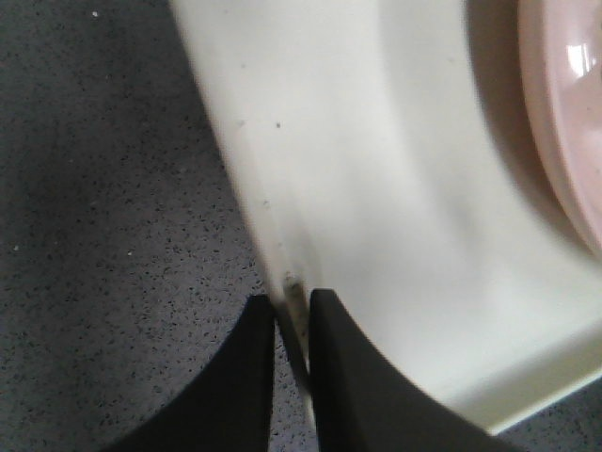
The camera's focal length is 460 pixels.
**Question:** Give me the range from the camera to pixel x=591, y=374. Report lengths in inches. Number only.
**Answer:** 5.8

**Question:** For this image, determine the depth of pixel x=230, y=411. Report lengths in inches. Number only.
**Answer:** 2.6

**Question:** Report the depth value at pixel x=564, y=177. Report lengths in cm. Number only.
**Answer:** 13.1

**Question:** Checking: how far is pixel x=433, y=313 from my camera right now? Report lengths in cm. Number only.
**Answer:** 14.5

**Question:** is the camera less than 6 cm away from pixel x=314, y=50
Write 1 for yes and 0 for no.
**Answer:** 0

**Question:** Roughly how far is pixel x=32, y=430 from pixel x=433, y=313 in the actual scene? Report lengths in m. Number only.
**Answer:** 0.242

